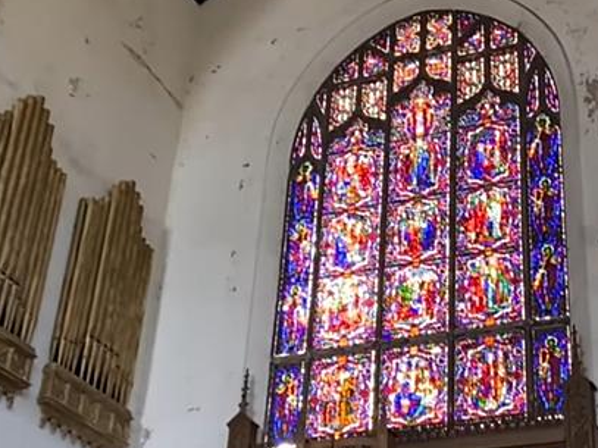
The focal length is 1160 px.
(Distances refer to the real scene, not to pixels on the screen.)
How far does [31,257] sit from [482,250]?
3426mm

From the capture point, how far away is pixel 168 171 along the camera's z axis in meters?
10.6

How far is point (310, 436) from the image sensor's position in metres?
8.38

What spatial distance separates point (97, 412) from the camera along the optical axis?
8.87 meters

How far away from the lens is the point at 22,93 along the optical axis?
882cm

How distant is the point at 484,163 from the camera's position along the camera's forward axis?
31.5 ft

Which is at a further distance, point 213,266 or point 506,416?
point 213,266

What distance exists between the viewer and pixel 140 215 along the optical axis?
9.95 metres

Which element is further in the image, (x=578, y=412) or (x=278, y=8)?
(x=278, y=8)

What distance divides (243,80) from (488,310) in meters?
3.46

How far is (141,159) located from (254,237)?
4.02 ft

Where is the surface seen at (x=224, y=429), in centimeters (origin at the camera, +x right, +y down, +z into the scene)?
(-57, 159, 915)

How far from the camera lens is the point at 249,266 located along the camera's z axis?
9.86m

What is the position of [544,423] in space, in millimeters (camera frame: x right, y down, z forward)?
(1716, 1399, 8068)

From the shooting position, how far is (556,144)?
9.36 meters

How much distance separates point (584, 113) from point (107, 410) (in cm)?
436

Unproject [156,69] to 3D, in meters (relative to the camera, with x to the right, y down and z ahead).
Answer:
(-1.28, -1.39, 10.60)

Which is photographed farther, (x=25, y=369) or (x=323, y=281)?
(x=323, y=281)

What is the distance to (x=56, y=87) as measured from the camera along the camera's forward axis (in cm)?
923

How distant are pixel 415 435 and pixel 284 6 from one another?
15.0 ft

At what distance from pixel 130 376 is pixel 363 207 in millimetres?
2369
